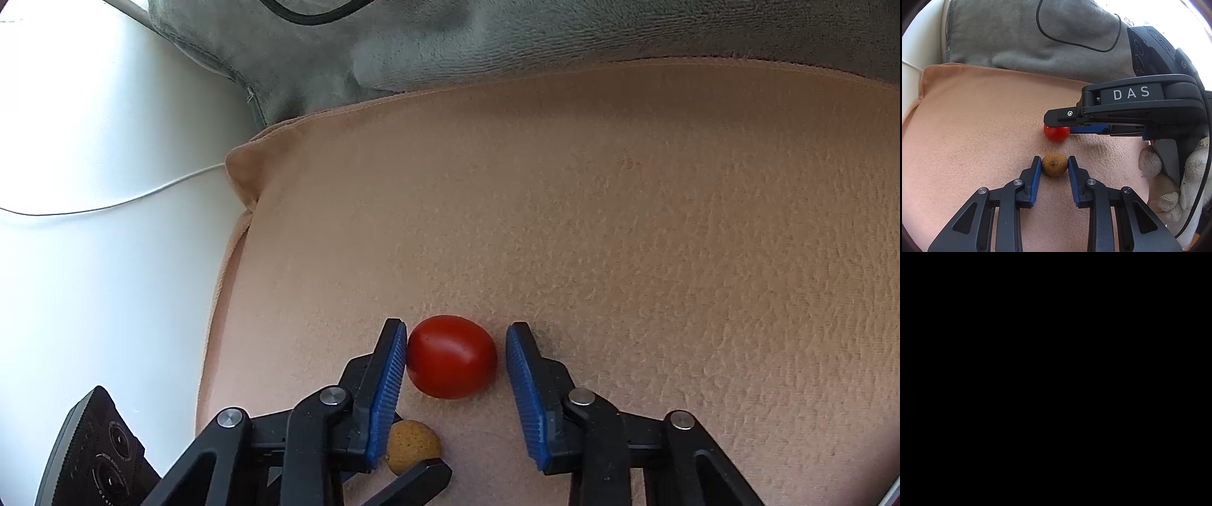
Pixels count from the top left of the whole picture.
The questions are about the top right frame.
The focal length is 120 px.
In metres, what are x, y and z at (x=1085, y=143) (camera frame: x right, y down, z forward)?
(0.042, 0.020, 0.159)

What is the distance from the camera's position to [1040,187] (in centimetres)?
10.9

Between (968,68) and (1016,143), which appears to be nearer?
(1016,143)

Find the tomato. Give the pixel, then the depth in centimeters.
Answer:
(1057,134), 13.5 centimeters

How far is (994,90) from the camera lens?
0.17 m

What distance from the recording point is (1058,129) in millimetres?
134

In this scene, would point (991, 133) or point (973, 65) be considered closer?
point (991, 133)

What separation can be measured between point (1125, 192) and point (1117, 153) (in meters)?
0.11

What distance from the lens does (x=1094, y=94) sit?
0.07m

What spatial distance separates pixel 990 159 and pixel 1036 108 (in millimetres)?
99

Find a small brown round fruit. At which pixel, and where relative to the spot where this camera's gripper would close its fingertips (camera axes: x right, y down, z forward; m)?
(1054, 164), offset (0.000, -0.001, -0.020)

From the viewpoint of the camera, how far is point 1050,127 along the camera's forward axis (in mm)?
134

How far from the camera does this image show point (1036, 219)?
0.09 meters

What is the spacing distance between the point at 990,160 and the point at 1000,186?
2.9 cm

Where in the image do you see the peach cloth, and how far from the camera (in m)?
(979, 126), 0.126 m

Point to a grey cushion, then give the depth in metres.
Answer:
(1028, 35), 0.154 metres

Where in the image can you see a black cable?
[1075,43]

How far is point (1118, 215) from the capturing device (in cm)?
5.8

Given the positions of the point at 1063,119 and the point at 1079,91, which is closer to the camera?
the point at 1063,119

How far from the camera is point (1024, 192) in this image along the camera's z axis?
0.07m

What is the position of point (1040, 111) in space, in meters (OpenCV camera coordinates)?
(-0.021, -0.026, 0.171)

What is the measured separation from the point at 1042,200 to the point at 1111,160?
0.11 metres
